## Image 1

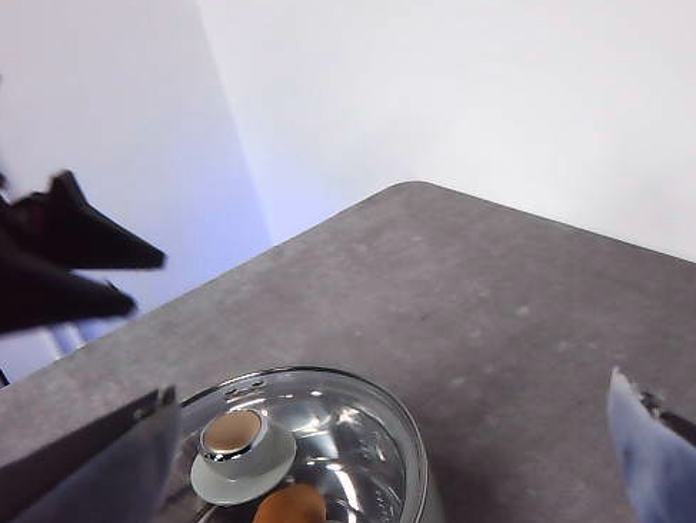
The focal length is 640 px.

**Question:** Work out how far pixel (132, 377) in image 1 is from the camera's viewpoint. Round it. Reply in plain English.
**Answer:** I'd estimate 82 centimeters.

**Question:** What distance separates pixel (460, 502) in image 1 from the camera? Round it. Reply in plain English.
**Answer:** That's 8 centimeters.

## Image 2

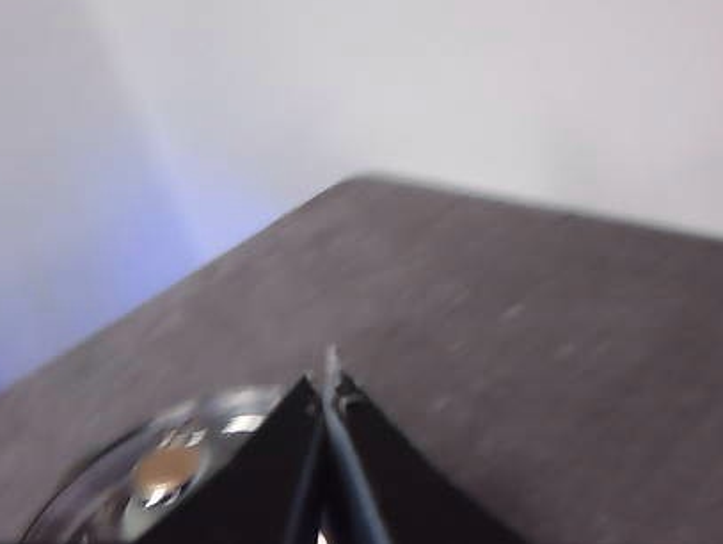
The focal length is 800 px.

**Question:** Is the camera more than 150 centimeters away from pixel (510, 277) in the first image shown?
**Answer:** no

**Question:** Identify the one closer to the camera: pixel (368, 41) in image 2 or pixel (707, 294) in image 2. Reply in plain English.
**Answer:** Pixel (707, 294) in image 2 is closer to the camera.

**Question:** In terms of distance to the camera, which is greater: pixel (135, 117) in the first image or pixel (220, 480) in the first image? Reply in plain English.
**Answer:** Pixel (135, 117) in the first image lies farther out.

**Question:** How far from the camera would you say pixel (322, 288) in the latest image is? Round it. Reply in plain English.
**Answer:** Roughly 93 centimeters from the viewpoint.

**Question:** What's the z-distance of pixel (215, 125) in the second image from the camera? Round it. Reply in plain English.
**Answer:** 142 centimeters or so.

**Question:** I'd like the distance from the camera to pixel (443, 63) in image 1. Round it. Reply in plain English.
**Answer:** Pixel (443, 63) in image 1 sits about 97 centimeters away.

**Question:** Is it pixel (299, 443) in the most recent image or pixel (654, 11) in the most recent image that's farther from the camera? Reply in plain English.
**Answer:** Pixel (654, 11) in the most recent image is farther.

